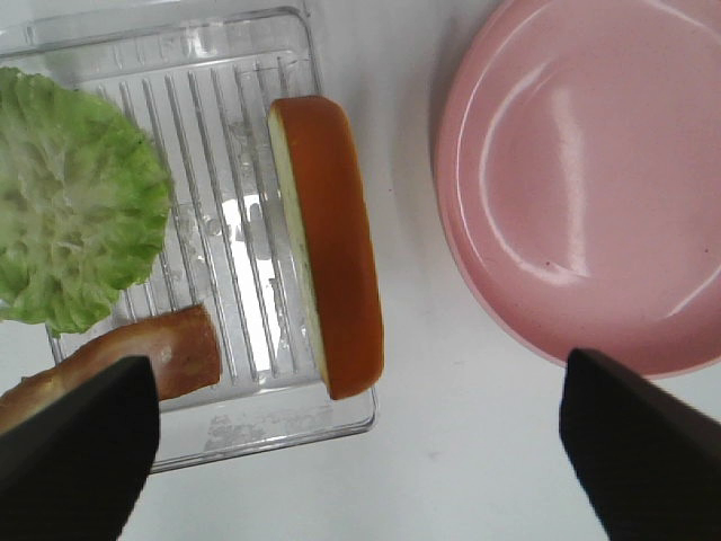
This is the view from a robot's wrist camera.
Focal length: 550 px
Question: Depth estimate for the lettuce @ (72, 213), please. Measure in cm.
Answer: 25.6 cm

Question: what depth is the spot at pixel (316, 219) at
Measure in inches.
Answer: 5.9 in

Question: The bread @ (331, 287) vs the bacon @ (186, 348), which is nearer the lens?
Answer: the bread

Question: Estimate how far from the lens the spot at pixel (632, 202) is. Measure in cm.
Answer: 29.5 cm

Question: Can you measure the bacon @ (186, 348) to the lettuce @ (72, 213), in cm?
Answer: 8.5 cm

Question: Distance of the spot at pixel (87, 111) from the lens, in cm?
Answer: 26.4 cm

